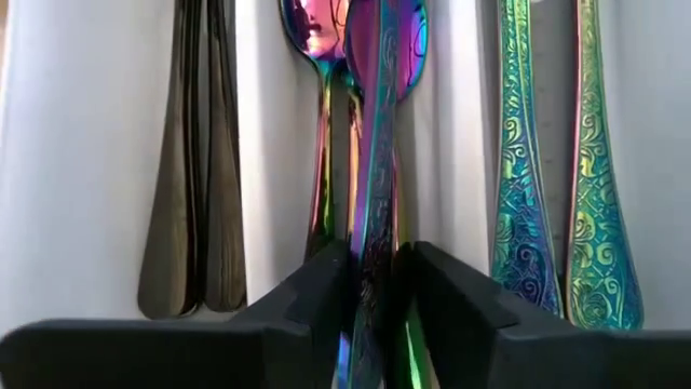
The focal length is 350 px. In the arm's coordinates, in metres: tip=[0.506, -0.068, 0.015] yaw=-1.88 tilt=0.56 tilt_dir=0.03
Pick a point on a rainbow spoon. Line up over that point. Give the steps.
Rainbow spoon: pixel (371, 162)
Spot straight below the gripper: (380, 259)
Gap right in the picture ≈ 0.000 m
Gap up in the picture ≈ 0.025 m
Picture right, in the arm's axes = (cos(yaw), sin(yaw)) = (cos(-1.88), sin(-1.88)) = (-0.304, -0.953)
Picture up, in the arm's axes = (-sin(yaw), cos(yaw)) = (0.953, -0.304)
Move = gap right · picture right + gap up · picture up = 0.000 · (-0.304, -0.953) + 0.025 · (0.953, -0.304) = (0.024, -0.008) m
New position = tip + move = (0.506, -0.068) + (0.024, -0.008) = (0.530, -0.076) m
Length of the move = √(0.024² + (-0.008)²) = 0.025 m
Lined up before moving (within 0.02 m)? 0.025 ≥ 0.02, so no
